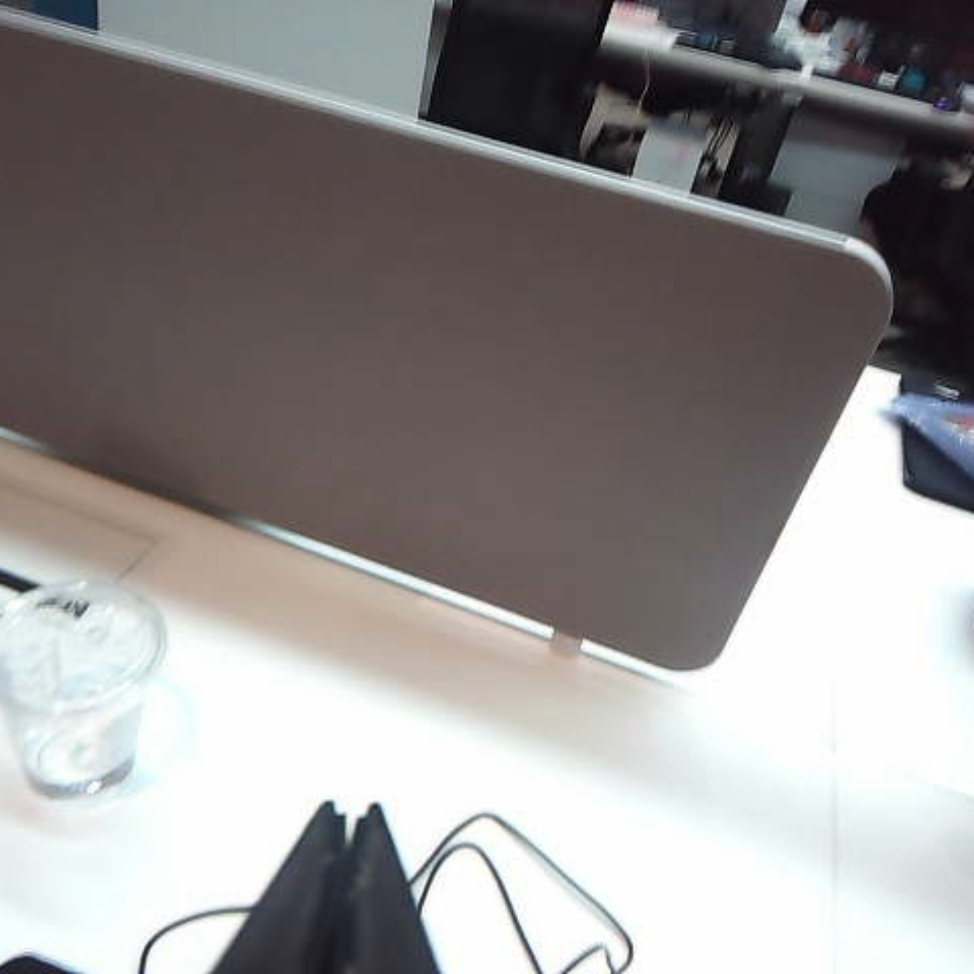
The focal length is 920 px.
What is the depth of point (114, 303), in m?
0.645
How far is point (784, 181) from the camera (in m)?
3.562
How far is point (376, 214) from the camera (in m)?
0.538
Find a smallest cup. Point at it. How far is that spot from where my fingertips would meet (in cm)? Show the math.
Where the fingertips would meet: at (355, 843), depth ≈ 9.6 cm
Smallest cup: at (70, 688), depth ≈ 46.4 cm
Ahead = object depth − fingertip depth = 46.4 − 9.6 = 36.8 cm
Right of the fingertips ≈ -17.7 cm
Down from the fingertips ≈ 6.6 cm
Straight-line distance = √(ahead² + right² + down²) = √(36.8² + (-17.7)² + 6.6²) = 41.4 cm
